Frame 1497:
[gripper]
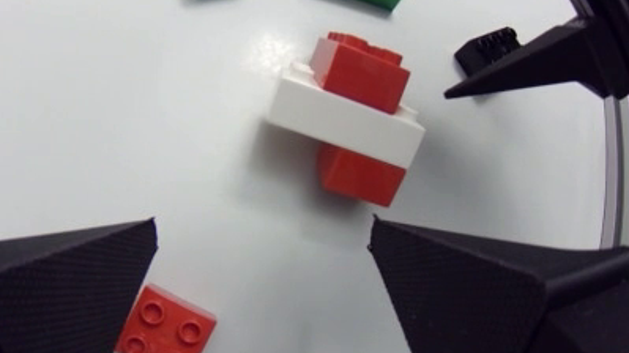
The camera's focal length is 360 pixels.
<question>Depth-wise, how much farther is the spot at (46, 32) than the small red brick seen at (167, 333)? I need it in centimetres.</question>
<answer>2.5</answer>
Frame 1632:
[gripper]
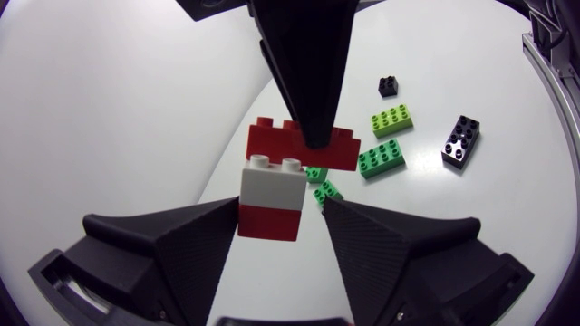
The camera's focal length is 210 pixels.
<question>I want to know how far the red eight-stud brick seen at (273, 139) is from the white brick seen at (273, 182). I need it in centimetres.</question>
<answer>2.4</answer>
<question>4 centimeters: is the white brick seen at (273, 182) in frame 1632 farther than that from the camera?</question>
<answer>yep</answer>
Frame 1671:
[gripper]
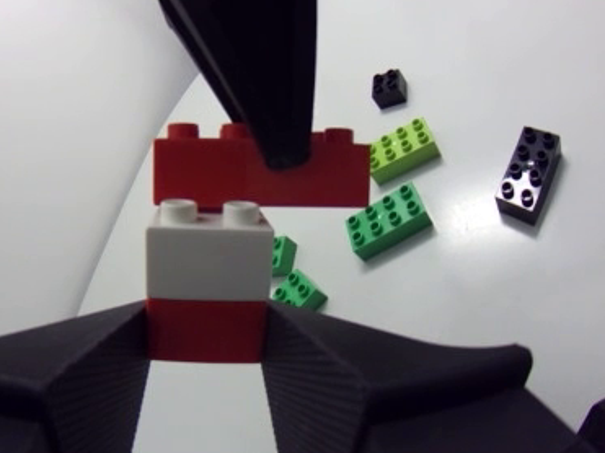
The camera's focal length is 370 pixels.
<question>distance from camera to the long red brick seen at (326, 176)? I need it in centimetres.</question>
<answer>10.8</answer>
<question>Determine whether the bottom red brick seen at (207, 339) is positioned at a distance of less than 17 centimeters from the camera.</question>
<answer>yep</answer>
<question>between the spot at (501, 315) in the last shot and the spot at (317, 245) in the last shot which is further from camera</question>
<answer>spot at (317, 245) in the last shot</answer>
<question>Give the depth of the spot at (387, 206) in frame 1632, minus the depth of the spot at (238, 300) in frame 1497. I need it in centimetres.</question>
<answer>7.3</answer>
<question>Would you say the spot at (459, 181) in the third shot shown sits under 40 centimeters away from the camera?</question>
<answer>yep</answer>
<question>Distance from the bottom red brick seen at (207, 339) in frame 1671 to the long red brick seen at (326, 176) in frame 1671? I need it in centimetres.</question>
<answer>5.7</answer>
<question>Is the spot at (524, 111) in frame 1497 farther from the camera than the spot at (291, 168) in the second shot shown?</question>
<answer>yep</answer>
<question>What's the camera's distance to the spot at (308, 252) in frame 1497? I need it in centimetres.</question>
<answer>16.6</answer>
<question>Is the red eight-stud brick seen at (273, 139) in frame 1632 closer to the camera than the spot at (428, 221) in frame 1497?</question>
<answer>yep</answer>
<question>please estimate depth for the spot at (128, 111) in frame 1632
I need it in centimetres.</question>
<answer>50.9</answer>
